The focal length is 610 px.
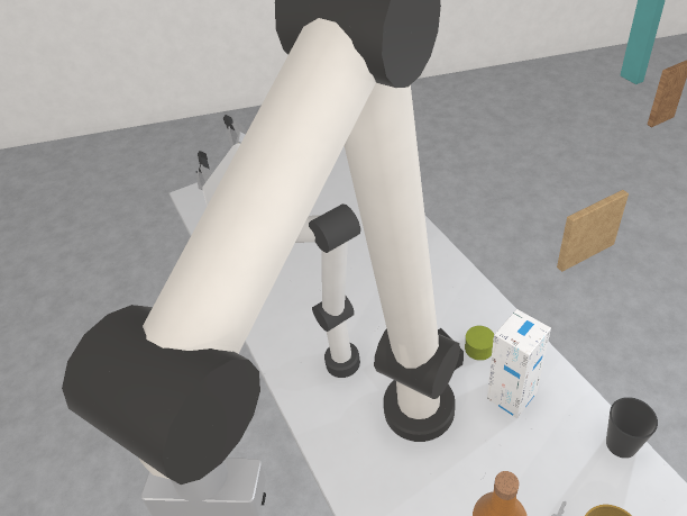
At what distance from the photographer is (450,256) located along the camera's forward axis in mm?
1444

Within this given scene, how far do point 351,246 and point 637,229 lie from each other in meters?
1.585

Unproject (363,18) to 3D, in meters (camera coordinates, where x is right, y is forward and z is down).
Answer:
(0.016, 0.491, -0.196)

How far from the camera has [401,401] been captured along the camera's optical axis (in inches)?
43.70

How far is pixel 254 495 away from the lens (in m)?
0.586

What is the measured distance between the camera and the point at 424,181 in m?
2.874

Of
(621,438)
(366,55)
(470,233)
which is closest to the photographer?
(366,55)

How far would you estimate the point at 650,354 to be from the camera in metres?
2.082

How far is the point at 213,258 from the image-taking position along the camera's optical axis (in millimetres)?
482

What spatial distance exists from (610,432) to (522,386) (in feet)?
0.554

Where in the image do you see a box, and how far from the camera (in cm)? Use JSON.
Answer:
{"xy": [516, 362], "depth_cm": 102.4}

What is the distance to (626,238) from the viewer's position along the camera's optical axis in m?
2.475

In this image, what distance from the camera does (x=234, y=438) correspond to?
1.691ft

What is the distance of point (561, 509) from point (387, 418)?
33.5cm

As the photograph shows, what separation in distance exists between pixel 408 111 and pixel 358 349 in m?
0.761

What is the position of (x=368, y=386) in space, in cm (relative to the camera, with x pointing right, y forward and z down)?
(5.2, 122.3, 25.7)

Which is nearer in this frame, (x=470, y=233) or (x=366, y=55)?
(x=366, y=55)
